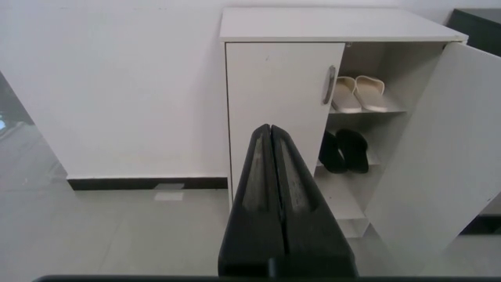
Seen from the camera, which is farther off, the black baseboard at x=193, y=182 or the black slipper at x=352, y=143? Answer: The black baseboard, it's more distant.
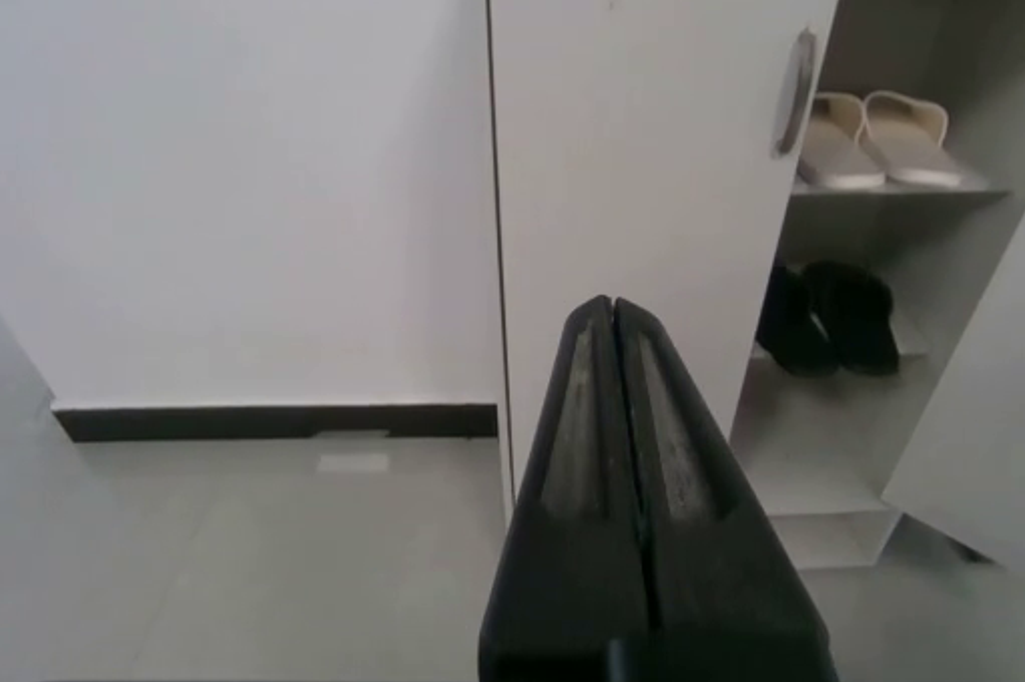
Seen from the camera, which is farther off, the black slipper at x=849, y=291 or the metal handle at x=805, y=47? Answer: The black slipper, it's more distant.
